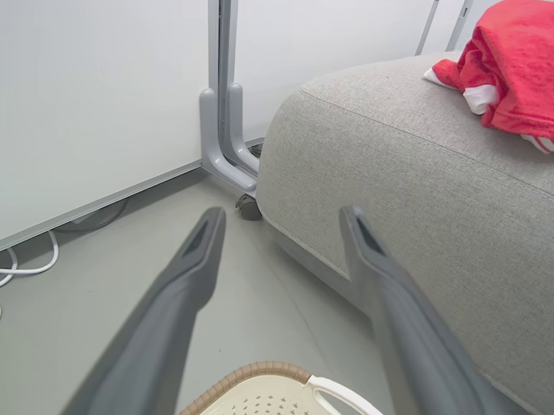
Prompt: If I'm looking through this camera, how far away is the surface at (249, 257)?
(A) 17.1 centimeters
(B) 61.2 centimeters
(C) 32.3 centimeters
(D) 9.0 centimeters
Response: B

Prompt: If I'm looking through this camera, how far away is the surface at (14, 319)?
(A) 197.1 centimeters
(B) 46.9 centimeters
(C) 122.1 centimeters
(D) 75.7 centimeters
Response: B

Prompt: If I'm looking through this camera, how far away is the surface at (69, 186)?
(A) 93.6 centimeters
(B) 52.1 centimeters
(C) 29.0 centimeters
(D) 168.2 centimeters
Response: B

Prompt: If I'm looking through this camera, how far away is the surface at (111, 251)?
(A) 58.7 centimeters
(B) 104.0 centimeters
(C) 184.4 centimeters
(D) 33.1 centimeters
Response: A

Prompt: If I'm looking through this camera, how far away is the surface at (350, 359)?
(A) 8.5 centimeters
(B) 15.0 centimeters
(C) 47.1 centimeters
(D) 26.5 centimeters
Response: C

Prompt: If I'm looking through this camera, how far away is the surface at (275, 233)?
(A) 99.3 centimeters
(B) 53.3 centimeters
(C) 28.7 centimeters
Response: B

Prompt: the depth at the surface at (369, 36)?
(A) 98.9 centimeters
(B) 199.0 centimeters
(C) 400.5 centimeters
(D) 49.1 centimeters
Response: A

